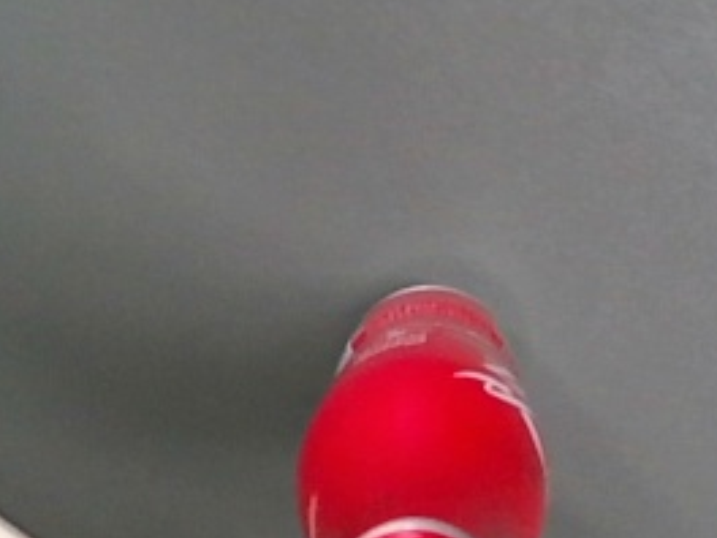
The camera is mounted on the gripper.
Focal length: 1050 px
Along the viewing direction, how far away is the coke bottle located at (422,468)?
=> 6.7 in
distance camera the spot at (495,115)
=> 12.4 in
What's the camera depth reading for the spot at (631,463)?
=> 12.7 in
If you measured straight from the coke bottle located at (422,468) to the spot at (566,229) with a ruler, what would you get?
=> 6.3 in
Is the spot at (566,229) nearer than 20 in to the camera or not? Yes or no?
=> Yes
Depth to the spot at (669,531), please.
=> 12.7 in
